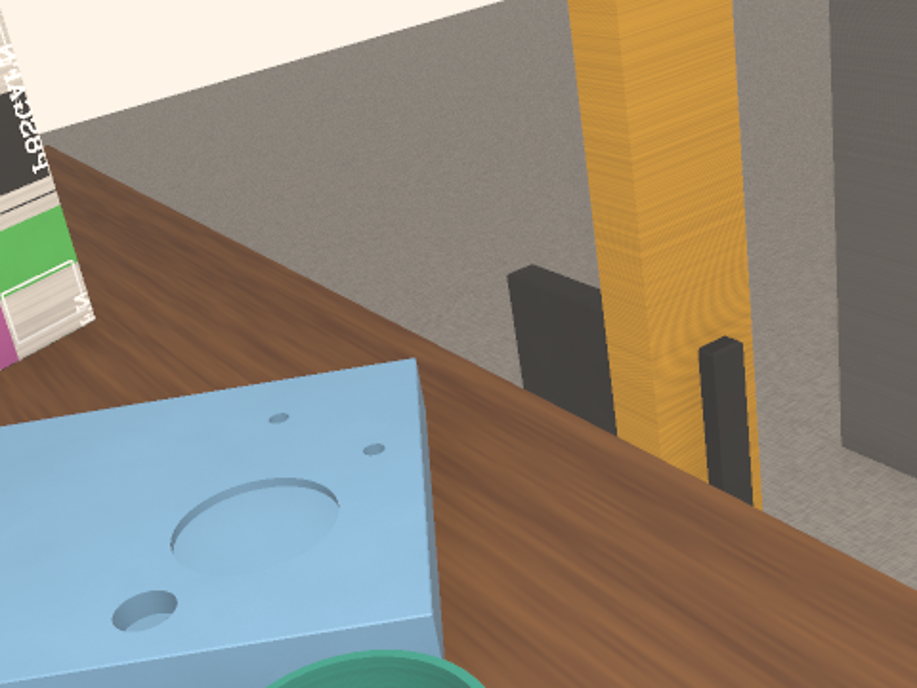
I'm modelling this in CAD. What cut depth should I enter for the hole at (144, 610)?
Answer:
0.8 centimetres.
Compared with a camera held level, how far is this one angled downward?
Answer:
25°.
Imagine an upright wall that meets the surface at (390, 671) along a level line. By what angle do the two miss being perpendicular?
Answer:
90°.
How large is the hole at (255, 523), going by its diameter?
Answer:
5.4 centimetres.
